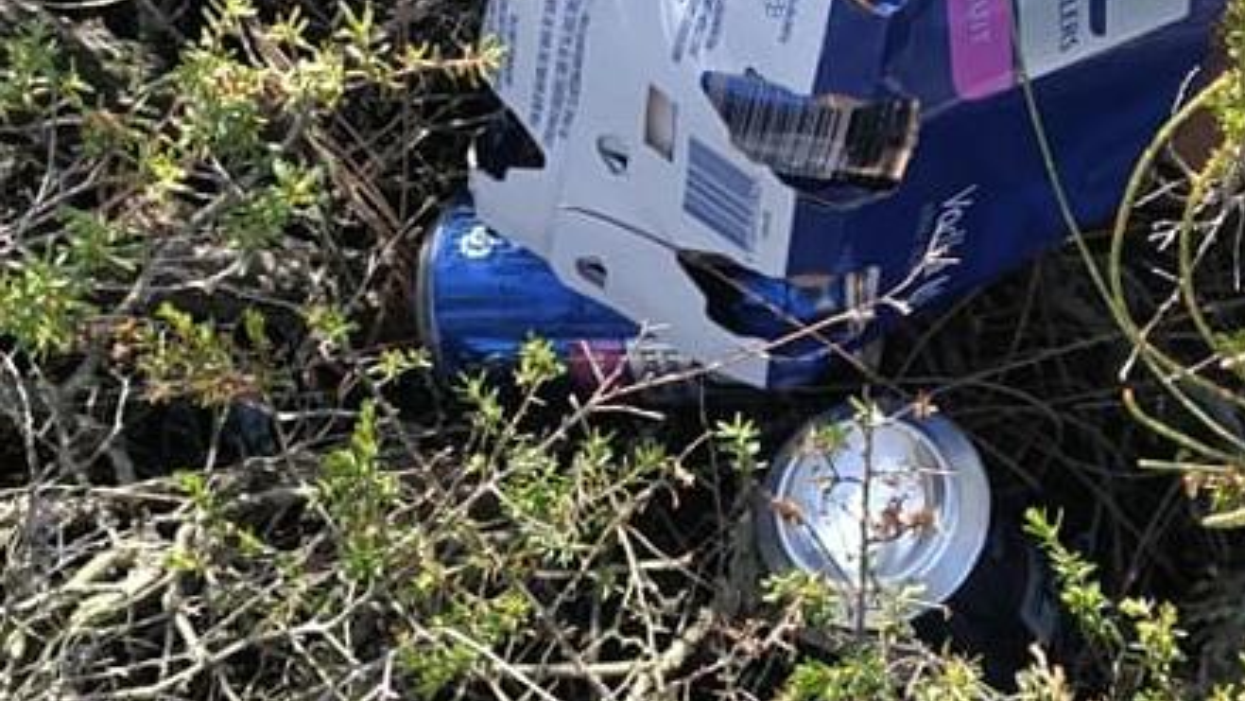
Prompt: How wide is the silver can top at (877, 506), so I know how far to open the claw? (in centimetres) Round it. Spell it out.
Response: Six centimetres.

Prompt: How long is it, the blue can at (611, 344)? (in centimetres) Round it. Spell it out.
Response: Thirteen centimetres.

